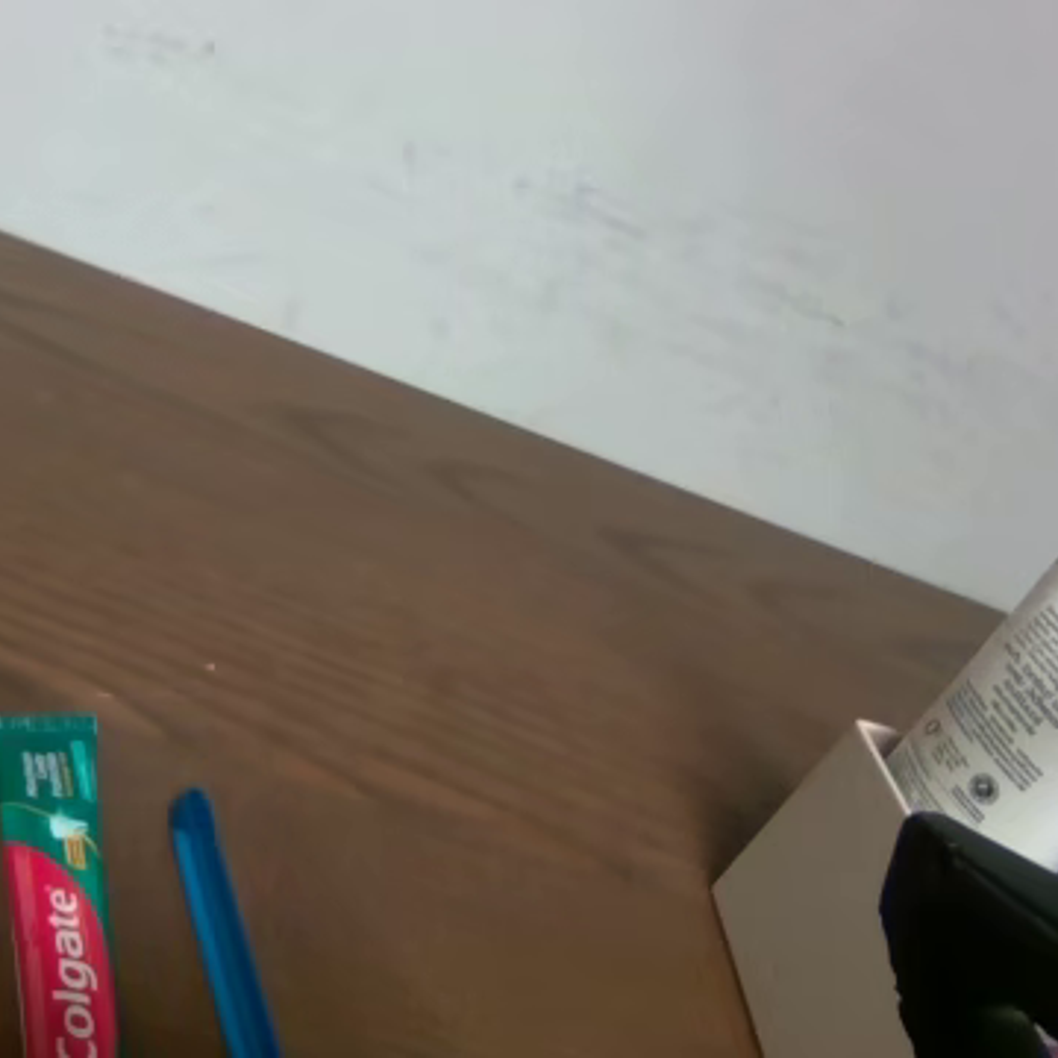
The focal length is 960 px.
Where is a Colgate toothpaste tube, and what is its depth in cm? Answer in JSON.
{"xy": [39, 747], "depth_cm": 28.3}
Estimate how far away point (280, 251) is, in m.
0.58
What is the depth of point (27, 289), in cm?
53.6
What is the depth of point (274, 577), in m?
0.41
